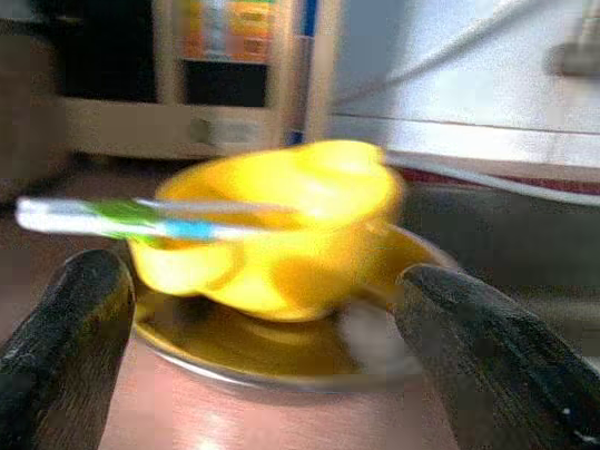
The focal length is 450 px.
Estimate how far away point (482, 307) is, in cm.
7.8
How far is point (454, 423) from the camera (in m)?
0.082
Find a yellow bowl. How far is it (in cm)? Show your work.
Pixel: (292, 273)
Edge pixels: (133, 261), (393, 217)
Apparent size = sqrt((393 - 133)^2 + (261 - 217)^2) = 264 px
Physical size: about 10.5 cm
Distance from the camera = focal length * physical size / apparent size = 450 * 10.5 / 264 = 17.9 cm
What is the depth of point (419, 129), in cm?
49.9
